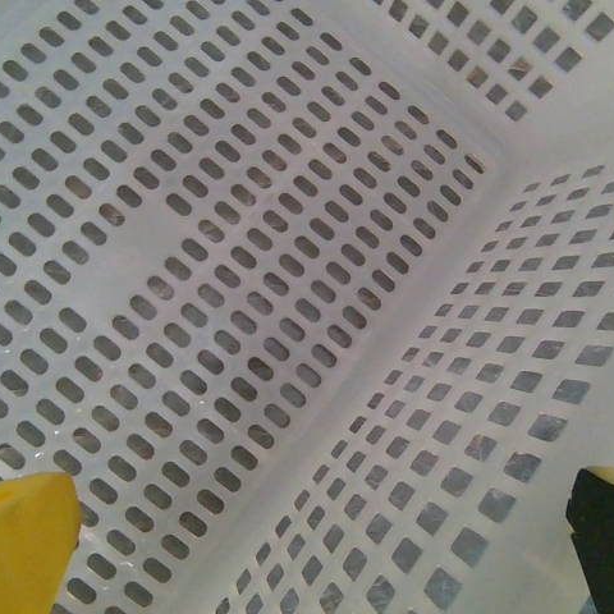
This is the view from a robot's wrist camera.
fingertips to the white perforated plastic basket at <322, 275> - 4.5 inches
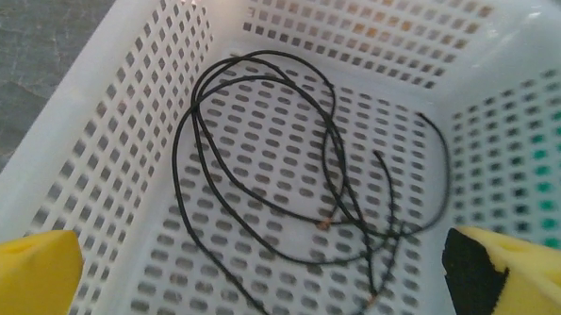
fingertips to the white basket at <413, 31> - 9.1 inches
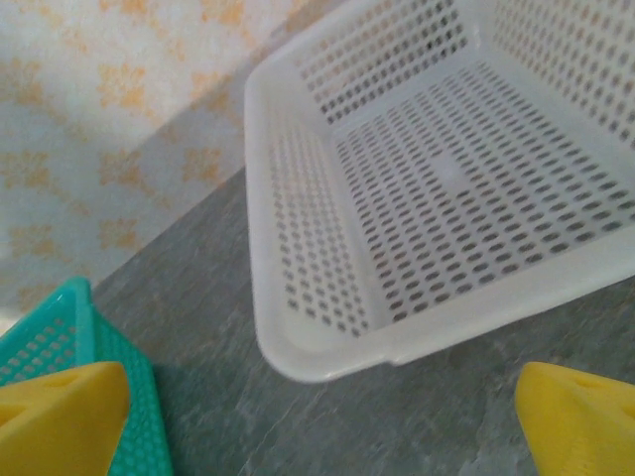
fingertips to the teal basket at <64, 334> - 13.9 inches
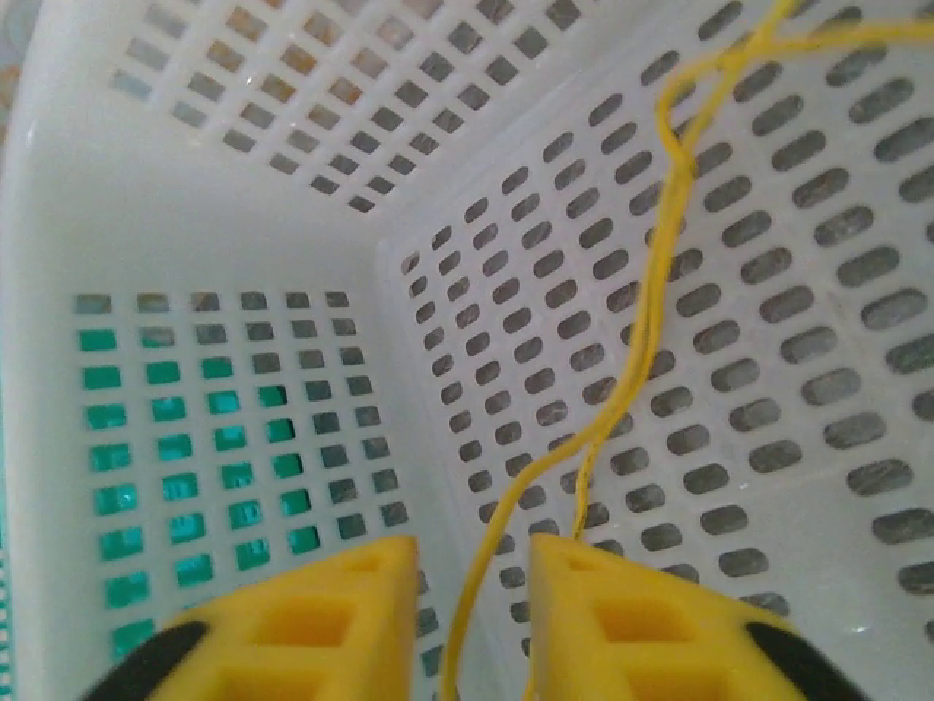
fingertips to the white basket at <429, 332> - 4.0 inches
